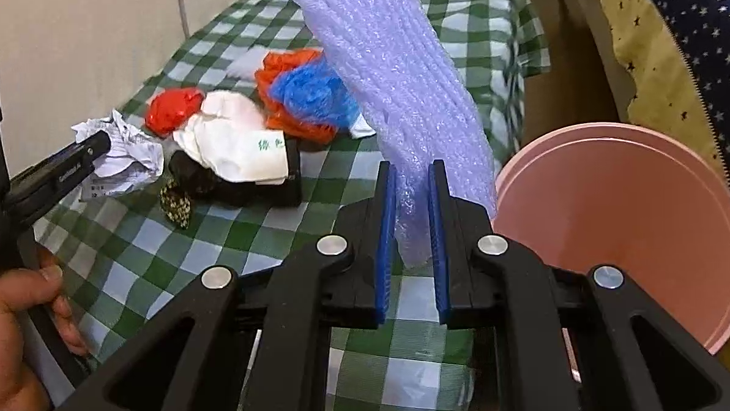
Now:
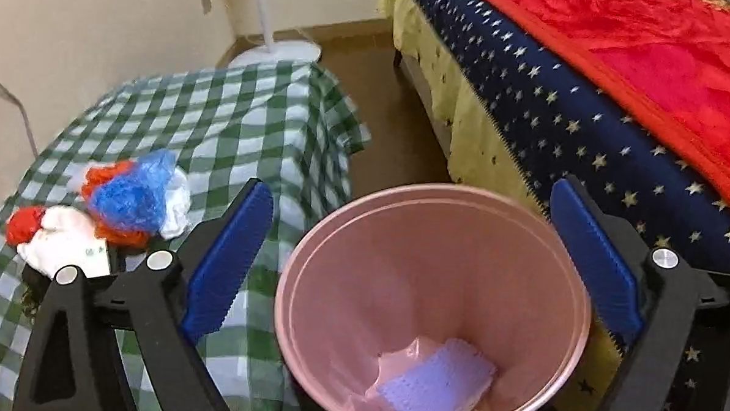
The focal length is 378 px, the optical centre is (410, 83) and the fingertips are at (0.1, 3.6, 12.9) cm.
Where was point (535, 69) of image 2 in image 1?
out of view
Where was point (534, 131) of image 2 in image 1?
out of view
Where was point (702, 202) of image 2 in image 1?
out of view
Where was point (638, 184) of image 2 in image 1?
out of view
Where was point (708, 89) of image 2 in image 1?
out of view
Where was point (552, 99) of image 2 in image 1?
out of view
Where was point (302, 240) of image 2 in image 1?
[510, 160]
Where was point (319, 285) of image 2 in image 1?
[518, 205]
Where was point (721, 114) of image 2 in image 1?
out of view
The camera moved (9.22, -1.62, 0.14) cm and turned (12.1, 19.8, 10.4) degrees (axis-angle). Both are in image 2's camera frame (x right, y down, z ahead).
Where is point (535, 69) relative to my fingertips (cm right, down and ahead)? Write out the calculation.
In image 1: out of view, so can't triangulate
Depth ≈ 34.0 cm
Right of the camera ≈ 11.7 cm
Down from the camera ≈ -1.3 cm
From the fingertips = (right, down, depth) − fingertips = (11.7, -1.3, 34.0) − (0.1, 3.6, 12.9) = (11.6, -4.9, 21.1) cm
Between the fingers? no
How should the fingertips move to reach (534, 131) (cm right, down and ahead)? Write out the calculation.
In image 1: out of view, so can't triangulate
Depth ≈ 33.2 cm
Right of the camera ≈ 11.4 cm
Down from the camera ≈ 4.4 cm
From the fingertips = (right, down, depth) − fingertips = (11.4, 4.4, 33.2) − (0.1, 3.6, 12.9) = (11.3, 0.8, 20.3) cm
Between the fingers? no
